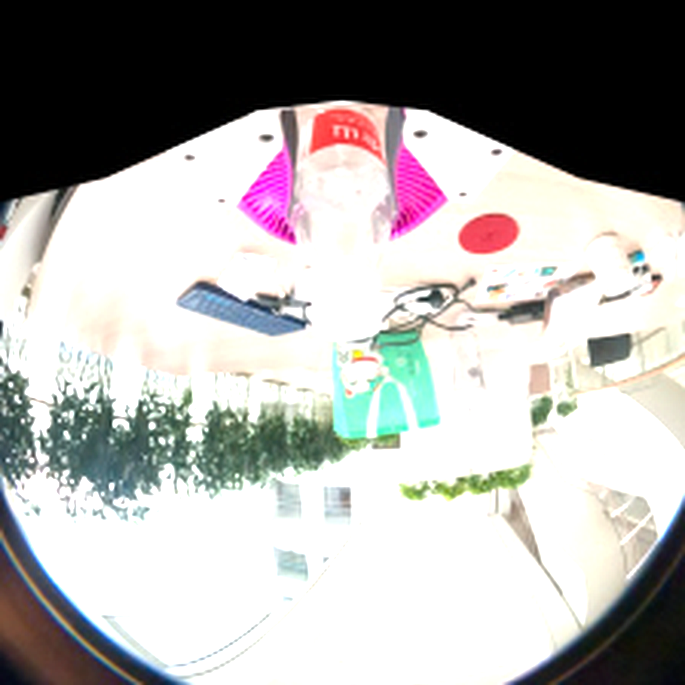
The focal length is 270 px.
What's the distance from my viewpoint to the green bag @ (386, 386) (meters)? Approx. 0.621 m.
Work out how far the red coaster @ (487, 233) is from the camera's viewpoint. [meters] Approx. 0.284 m.
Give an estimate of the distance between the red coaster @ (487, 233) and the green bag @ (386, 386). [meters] Approx. 0.423 m.
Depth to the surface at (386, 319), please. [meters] Approx. 0.563 m.
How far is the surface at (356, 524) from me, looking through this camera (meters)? Approx. 5.528 m.
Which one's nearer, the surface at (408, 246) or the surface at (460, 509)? The surface at (408, 246).
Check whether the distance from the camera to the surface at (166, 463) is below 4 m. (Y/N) Y.
